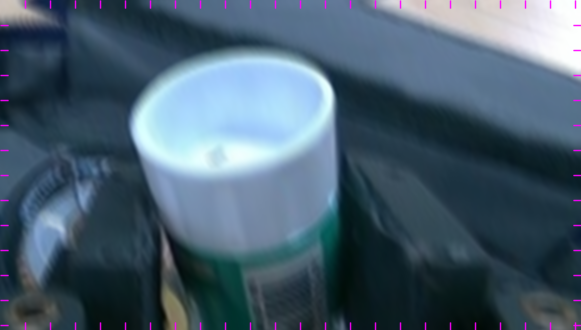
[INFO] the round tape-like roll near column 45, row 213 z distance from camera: 7 inches.
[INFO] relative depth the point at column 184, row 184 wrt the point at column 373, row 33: -5 inches.
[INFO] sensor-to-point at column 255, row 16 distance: 7 inches.
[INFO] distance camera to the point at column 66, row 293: 3 inches.
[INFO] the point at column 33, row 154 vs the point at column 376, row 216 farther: The point at column 33, row 154.
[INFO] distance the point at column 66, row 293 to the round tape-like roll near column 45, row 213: 4 inches.
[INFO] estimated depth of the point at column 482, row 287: 3 inches.
